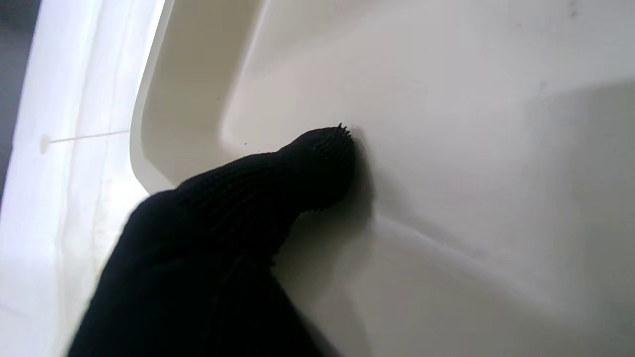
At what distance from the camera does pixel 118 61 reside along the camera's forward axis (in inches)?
18.37

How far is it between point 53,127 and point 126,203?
0.882 ft

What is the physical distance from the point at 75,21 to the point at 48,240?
0.433 meters

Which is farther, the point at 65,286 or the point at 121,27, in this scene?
the point at 121,27

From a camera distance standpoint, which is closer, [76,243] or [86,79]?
[76,243]

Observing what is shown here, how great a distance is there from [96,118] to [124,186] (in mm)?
152

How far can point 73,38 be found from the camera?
527mm

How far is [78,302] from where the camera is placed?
40.8 centimetres

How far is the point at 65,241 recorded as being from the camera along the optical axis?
43.7 cm

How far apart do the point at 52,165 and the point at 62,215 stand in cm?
10.2

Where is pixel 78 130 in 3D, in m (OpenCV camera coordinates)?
(-0.407, -0.091, 0.471)

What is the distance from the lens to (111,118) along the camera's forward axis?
44.6cm

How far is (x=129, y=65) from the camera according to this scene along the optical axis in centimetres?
45.6

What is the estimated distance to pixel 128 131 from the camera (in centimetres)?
42.6

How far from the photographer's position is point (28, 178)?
1.653 feet

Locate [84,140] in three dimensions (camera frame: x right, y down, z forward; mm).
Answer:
(-387, -72, 459)

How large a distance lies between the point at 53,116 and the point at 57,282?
0.305 metres

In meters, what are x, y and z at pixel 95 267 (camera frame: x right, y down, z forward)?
(-0.318, 0.127, 0.398)

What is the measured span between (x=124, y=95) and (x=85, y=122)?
97mm

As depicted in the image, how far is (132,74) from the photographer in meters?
0.450
